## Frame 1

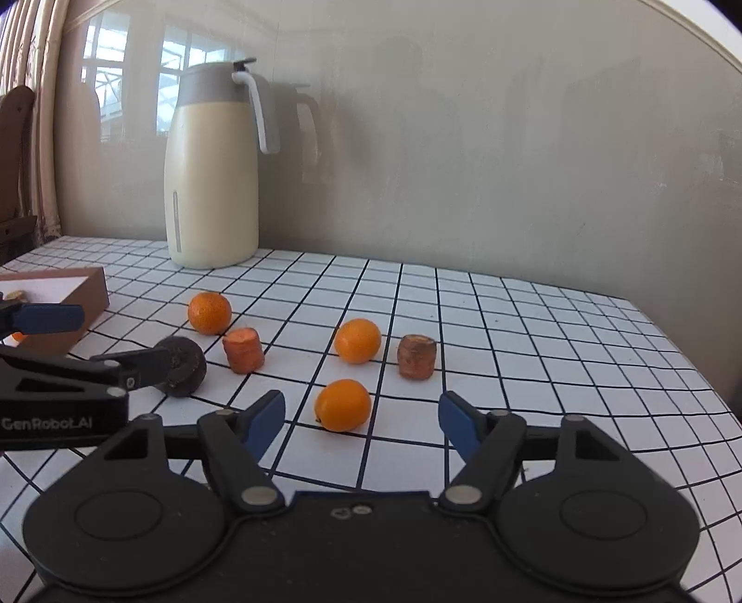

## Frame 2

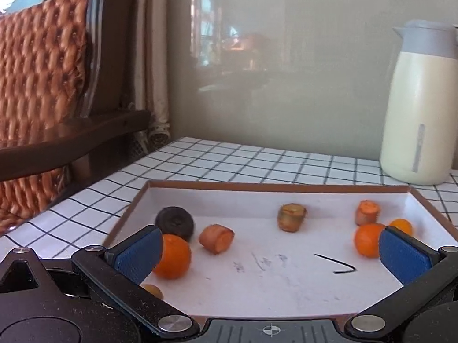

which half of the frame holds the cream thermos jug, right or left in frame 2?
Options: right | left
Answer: right
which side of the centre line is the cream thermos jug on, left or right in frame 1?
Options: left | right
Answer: left
